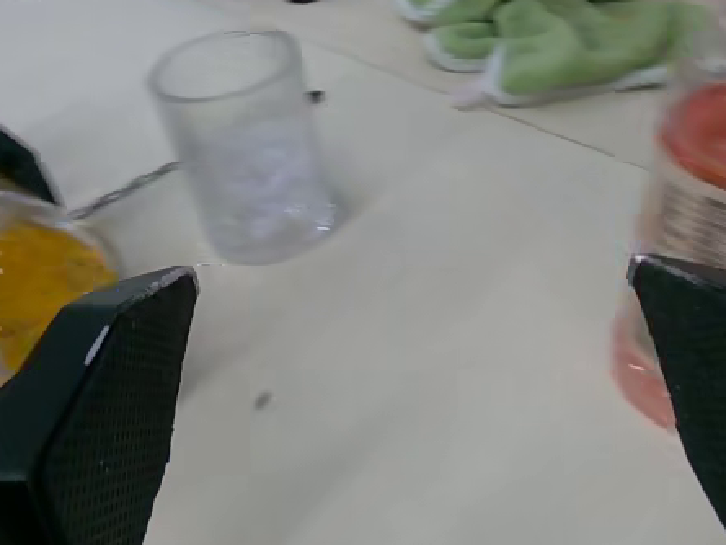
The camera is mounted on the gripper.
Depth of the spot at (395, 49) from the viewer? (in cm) 47.6 centimetres.
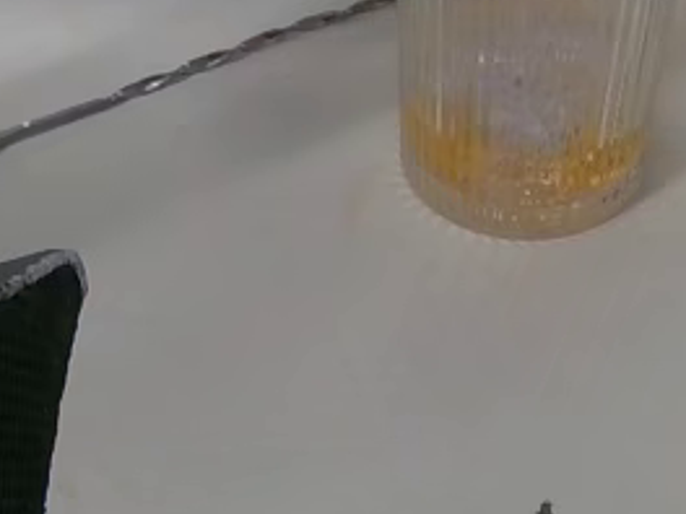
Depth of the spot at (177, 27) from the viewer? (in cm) 34.7 centimetres.
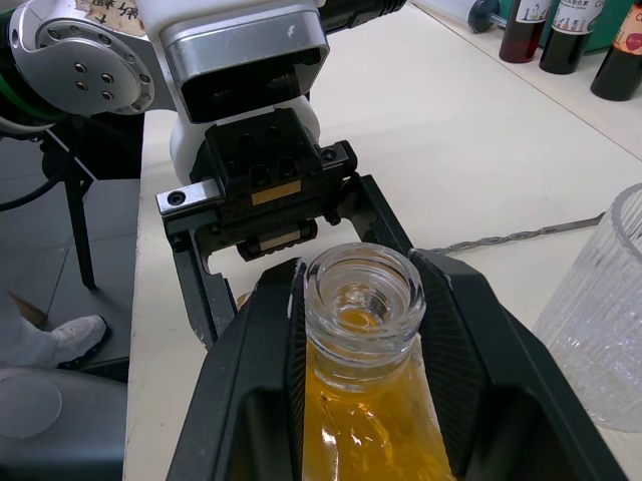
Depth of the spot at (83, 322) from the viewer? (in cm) 101.5 centimetres.
